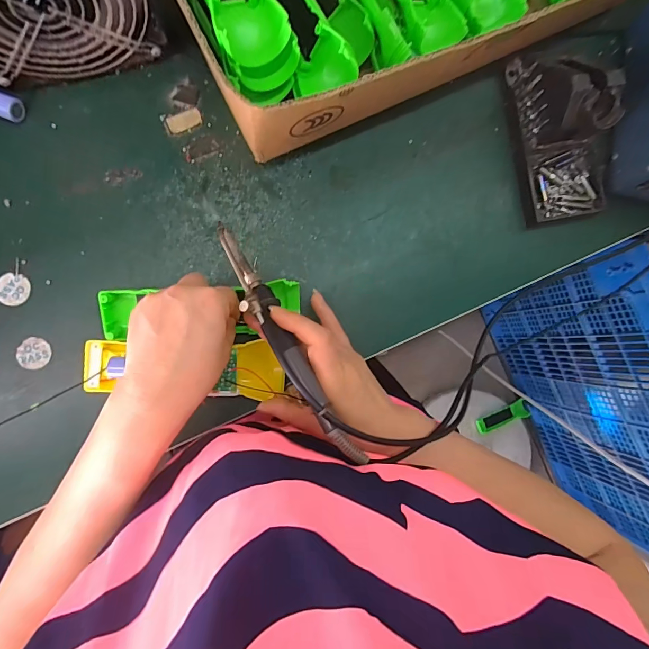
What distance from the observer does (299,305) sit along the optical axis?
1.142ft

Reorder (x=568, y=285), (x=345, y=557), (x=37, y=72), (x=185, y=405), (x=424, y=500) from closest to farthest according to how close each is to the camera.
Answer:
1. (x=345, y=557)
2. (x=424, y=500)
3. (x=185, y=405)
4. (x=37, y=72)
5. (x=568, y=285)

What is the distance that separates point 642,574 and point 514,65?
438 mm

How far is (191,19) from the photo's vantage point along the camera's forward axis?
26.8 cm

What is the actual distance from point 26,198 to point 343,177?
27.4 cm

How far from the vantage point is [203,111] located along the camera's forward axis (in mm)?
347

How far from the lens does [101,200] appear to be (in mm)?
338

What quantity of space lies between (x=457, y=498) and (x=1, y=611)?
288 mm

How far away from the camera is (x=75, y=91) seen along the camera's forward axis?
0.337 m

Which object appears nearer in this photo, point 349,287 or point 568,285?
point 349,287

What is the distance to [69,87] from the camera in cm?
33.6

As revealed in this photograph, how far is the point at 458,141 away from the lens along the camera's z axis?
14.87 inches

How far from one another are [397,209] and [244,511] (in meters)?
0.295

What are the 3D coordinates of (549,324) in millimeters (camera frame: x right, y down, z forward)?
(507, -1, 874)

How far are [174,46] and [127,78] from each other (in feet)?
0.166

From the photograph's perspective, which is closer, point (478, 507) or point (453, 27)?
point (478, 507)

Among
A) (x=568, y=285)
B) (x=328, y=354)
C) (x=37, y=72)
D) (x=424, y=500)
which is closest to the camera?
(x=424, y=500)

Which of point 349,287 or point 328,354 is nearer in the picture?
point 328,354

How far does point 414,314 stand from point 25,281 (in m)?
0.342

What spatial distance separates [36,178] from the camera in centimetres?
33.1

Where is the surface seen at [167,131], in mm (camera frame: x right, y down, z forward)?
(-139, -171, 344)

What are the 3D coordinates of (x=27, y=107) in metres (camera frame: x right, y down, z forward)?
(-0.255, -0.186, 0.333)

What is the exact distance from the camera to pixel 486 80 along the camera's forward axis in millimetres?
376
